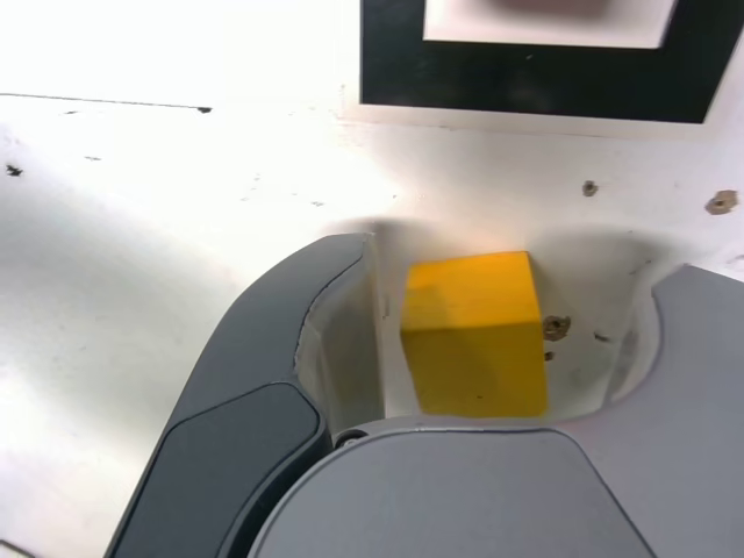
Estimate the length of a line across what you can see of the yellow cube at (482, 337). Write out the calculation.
Real size ≈ 3.8 cm
Endpoints: (404, 345), (540, 332)
Size in the image = sqrt((540 - 404)^2 + (345 - 332)^2) = 137 px
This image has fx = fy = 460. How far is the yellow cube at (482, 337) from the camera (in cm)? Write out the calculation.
Distance = focal length * real size / size in the image = 460 * 3.8 / 137 = 12.8 cm
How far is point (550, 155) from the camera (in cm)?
13.7
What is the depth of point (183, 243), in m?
0.18
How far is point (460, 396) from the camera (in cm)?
13.7
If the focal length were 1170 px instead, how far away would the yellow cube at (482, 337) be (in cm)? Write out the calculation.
Distance = focal length * real size / size in the image = 1170 * 3.8 / 137 = 32.5 cm
